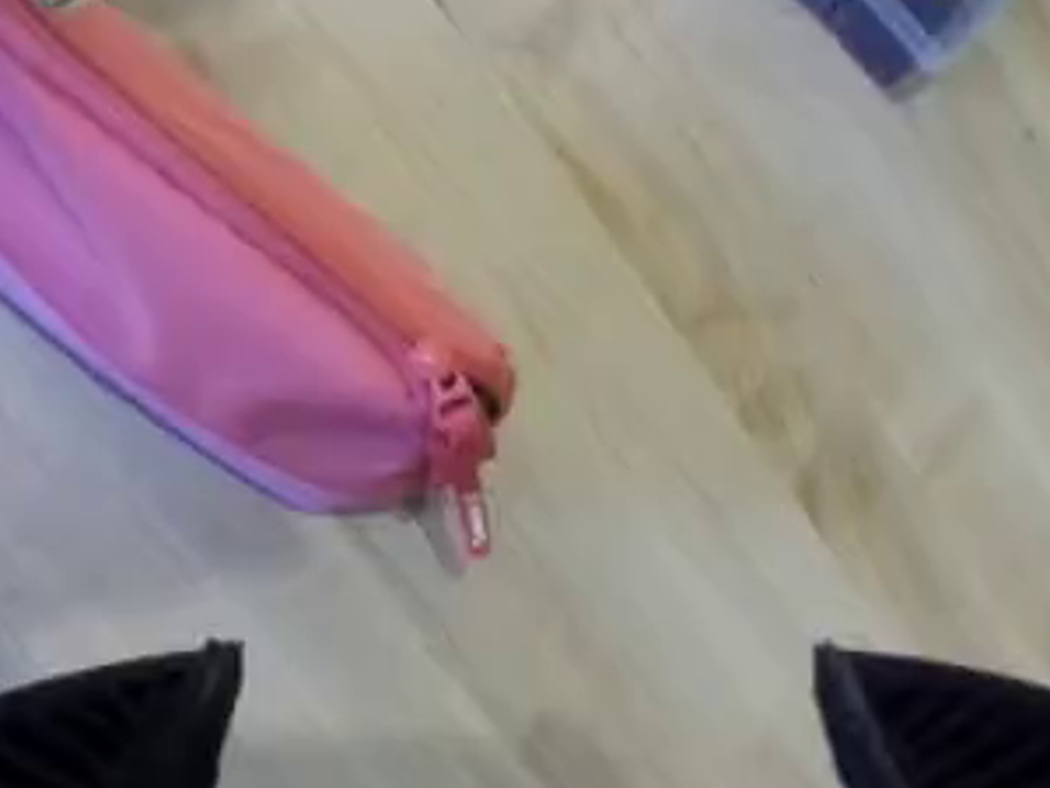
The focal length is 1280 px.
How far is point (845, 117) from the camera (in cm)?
47.5
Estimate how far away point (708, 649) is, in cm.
44.3
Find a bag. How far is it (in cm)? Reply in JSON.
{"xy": [22, 120], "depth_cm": 29.4}
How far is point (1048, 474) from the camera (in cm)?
49.7
